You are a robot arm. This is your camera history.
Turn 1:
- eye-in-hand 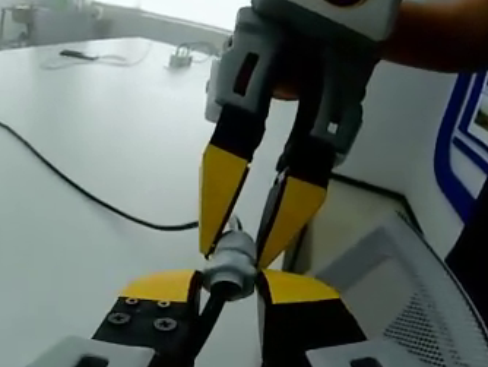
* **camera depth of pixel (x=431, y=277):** 0.211 meters
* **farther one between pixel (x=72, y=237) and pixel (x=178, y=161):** pixel (x=178, y=161)
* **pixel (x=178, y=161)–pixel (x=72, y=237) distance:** 0.281 meters
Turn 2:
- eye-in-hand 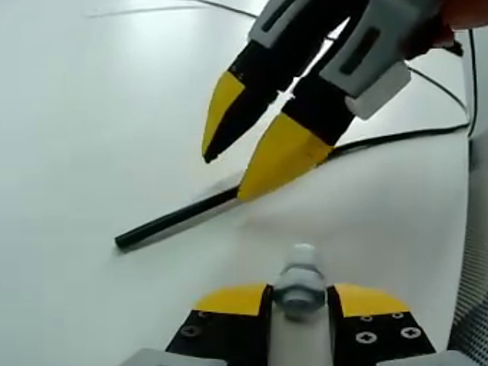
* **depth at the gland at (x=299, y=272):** 0.125 meters
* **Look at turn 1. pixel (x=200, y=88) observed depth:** 1.097 meters
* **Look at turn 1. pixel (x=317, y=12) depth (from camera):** 0.137 meters
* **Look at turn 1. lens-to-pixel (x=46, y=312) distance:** 0.237 meters
